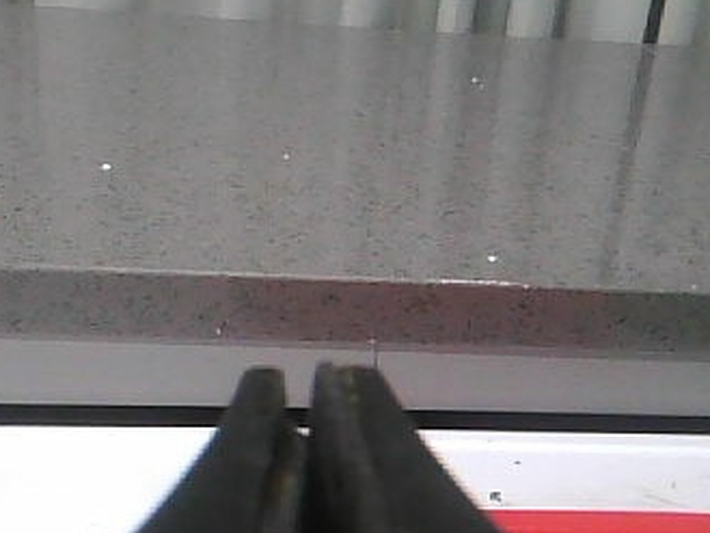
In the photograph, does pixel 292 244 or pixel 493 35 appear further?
pixel 493 35

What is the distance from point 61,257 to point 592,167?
1.361 feet

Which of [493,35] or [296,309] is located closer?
[296,309]

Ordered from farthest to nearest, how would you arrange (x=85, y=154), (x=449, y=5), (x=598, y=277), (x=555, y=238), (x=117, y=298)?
(x=449, y=5)
(x=85, y=154)
(x=555, y=238)
(x=598, y=277)
(x=117, y=298)

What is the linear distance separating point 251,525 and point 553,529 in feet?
1.44

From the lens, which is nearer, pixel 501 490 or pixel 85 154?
pixel 501 490

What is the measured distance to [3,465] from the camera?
0.56 m

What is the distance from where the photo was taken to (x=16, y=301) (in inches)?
22.10

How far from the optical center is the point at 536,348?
2.000 feet

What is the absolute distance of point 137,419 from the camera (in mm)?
607

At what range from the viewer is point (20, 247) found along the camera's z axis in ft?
1.88

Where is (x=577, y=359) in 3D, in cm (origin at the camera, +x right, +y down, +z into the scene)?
(12.8, 5.3, 62.0)

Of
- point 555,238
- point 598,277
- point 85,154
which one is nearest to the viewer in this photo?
point 598,277

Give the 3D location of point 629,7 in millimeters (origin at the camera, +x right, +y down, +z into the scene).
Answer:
(318, -301, 1230)

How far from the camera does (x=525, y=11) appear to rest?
121.8 cm

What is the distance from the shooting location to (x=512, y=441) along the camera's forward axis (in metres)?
0.62

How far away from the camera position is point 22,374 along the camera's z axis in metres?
0.59

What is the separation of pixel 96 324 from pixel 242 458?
492 mm

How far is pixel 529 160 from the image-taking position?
0.80 metres

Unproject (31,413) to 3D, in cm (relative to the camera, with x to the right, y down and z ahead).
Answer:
(-18.4, 8.3, 60.3)

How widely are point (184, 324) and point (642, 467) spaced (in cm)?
26.9

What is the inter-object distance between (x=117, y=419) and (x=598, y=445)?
278mm

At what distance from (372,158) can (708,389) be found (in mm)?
278
